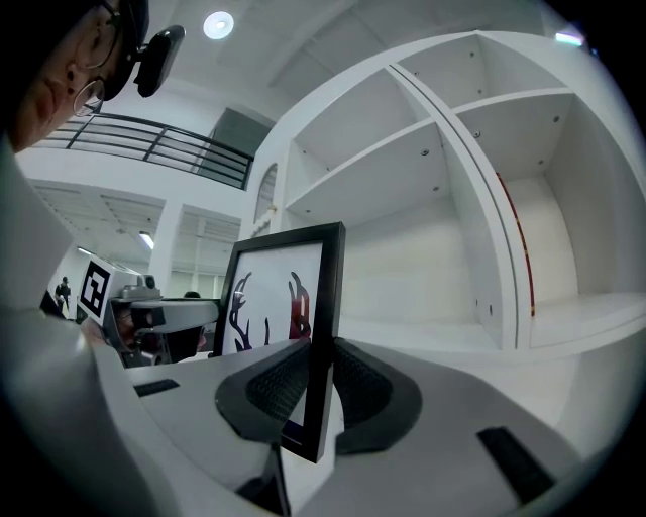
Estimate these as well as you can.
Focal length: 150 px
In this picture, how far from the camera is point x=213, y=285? 380.0 cm.
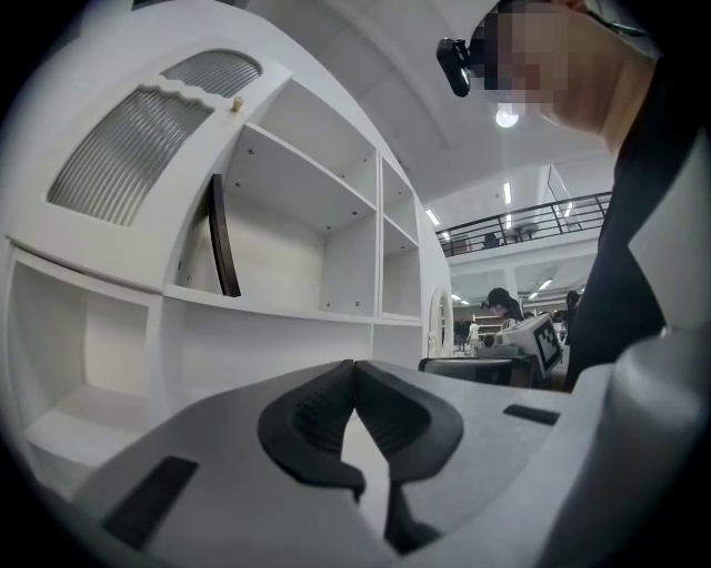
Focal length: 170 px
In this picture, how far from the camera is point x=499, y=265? 314.5 cm.
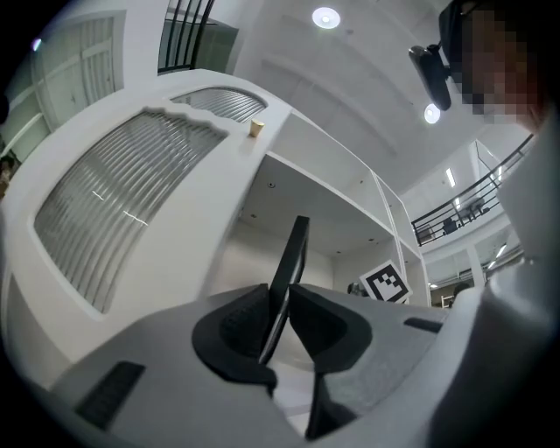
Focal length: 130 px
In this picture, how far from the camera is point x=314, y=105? 155.7 cm.
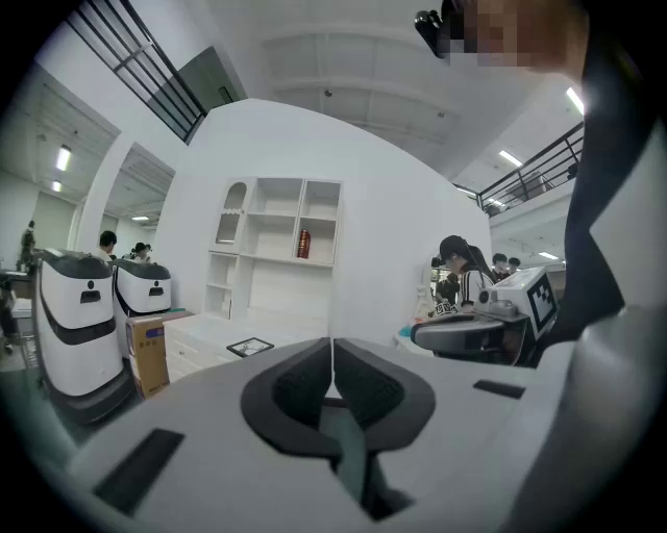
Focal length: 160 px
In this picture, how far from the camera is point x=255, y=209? 120.4 cm.
